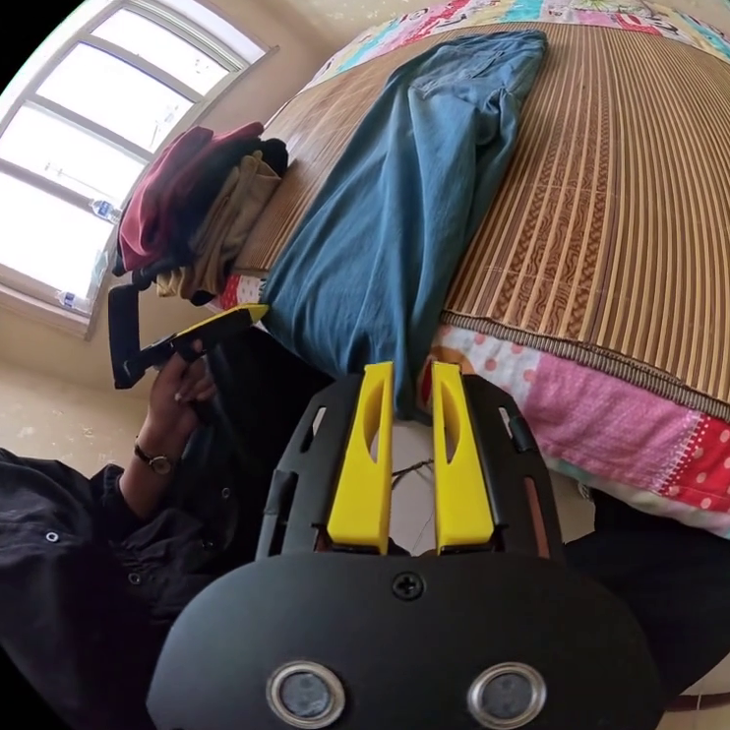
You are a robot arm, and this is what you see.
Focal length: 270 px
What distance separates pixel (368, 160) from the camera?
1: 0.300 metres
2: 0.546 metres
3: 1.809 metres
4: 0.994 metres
1: 0.300 metres
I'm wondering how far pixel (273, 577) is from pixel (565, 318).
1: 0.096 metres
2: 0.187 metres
2: 0.187 metres
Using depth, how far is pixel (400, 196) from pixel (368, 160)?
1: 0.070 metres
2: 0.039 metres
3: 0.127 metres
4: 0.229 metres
3: 0.127 metres
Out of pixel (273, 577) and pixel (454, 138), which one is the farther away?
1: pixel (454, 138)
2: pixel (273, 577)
1: pixel (454, 138)
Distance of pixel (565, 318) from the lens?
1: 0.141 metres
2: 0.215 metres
1: 0.141 metres
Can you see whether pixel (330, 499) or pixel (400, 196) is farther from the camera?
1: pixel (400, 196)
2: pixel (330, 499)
1: pixel (400, 196)
